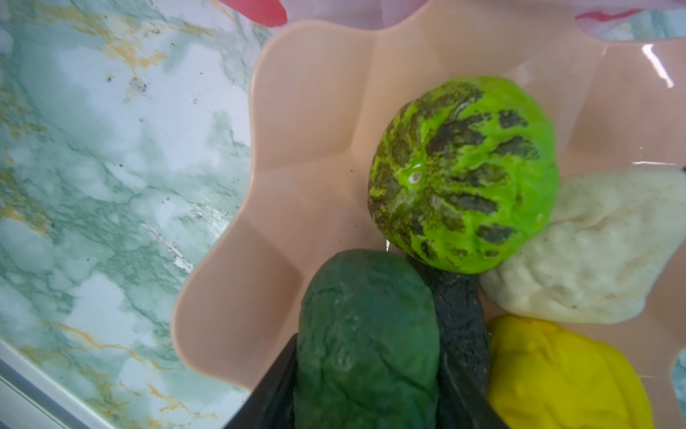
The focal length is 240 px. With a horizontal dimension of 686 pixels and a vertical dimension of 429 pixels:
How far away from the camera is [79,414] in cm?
14.8

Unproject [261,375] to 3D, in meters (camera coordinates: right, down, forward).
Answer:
(-0.038, 0.063, 0.097)

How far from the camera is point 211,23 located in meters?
0.139

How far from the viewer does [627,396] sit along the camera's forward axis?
0.317ft

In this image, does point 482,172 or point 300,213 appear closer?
point 482,172

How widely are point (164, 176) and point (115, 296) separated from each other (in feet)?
0.246

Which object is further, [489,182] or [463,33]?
[463,33]

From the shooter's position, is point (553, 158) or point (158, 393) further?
point (158, 393)

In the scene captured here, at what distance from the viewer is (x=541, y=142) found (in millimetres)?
78

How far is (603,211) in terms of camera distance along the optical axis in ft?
0.302

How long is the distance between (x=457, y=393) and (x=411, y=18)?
0.125 m

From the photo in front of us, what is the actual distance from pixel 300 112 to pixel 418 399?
9.7cm

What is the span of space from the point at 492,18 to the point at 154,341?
9.45 inches

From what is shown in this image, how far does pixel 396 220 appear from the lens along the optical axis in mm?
97

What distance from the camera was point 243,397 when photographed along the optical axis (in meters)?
0.158

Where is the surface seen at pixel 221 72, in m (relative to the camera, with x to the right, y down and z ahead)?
(-0.080, -0.076, 0.142)

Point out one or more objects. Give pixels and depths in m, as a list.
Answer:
- peach plate [316, 111]: 0.098 m
- dark avocado [367, 341]: 0.066 m
- lemon [556, 375]: 0.099 m

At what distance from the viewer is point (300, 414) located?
0.069 meters
